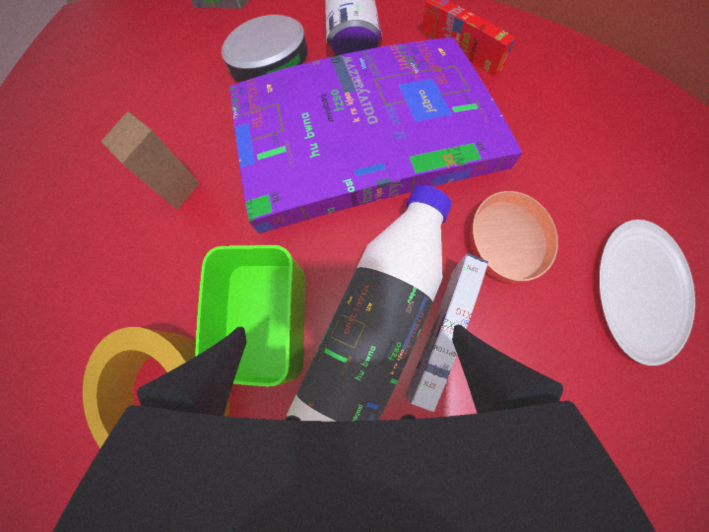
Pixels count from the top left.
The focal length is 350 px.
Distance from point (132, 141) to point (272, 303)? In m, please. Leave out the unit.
0.158
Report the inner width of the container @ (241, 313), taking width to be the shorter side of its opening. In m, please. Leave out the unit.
0.058
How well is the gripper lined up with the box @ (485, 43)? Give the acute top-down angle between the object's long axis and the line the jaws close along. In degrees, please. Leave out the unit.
44
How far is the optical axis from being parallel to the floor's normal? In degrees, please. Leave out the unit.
15
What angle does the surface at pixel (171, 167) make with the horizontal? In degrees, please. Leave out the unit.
90
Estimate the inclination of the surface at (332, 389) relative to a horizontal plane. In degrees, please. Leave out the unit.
14
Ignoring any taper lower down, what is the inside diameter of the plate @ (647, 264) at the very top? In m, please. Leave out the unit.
0.127
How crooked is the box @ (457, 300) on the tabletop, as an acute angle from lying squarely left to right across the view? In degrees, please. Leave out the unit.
67
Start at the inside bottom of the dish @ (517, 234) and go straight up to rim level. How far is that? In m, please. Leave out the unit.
0.015
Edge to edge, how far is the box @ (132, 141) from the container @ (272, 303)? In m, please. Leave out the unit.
0.081
